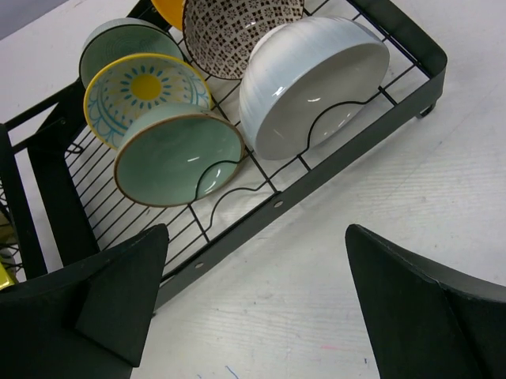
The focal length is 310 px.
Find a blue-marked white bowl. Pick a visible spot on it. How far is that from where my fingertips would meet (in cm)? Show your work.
Where the fingertips would meet: pixel (256, 231), depth ≈ 14.9 cm
Blue-marked white bowl: pixel (139, 82), depth ≈ 32.2 cm
Ahead = object depth - fingertip depth = 32.2 - 14.9 = 17.3 cm
Right of the fingertips ≈ -12.3 cm
Down from the fingertips ≈ -13.5 cm
Total distance = sqrt(ahead^2 + right^2 + down^2) = sqrt(17.3^2 + (-12.3)^2 + (-13.5)^2) = 25.2 cm
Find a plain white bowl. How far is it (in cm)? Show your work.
Position in the image: (315, 63)
Edges: (243, 126), (366, 28)
Apparent size = sqrt((366 - 243)^2 + (126 - 28)^2) = 157 px
Physical size ≈ 9.9 cm
Depth = focal length * physical size / apparent size = 310 * 9.9 / 157 = 19.5 cm
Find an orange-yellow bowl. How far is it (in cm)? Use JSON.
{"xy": [172, 16], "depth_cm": 30.0}
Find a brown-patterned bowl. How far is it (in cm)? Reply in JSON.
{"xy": [222, 29], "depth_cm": 30.5}
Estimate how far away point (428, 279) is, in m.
0.081
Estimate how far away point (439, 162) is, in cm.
25.3
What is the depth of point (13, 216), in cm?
30.0
